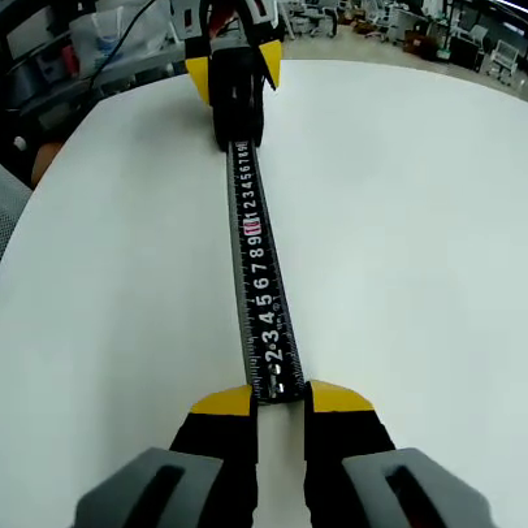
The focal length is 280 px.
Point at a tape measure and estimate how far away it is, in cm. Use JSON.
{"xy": [268, 338], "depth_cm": 12.5}
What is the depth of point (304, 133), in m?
0.25
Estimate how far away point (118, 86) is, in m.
1.06
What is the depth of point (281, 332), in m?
0.13
